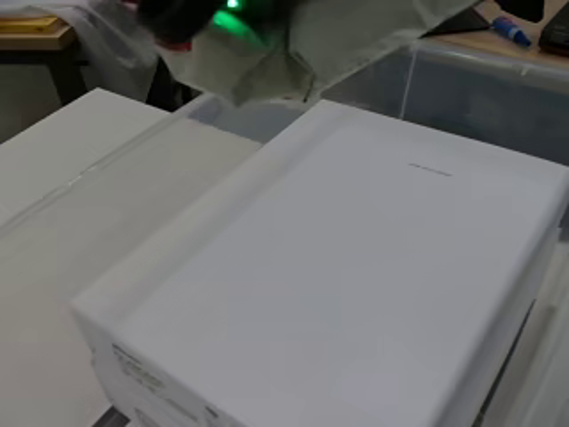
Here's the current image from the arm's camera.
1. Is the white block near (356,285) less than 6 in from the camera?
no
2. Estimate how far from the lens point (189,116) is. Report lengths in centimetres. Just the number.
39.4
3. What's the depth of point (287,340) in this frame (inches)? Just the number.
11.7
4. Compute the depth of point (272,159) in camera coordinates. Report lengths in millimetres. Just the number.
423
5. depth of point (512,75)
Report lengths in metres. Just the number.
0.406
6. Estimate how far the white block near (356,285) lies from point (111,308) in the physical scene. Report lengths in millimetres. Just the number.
146
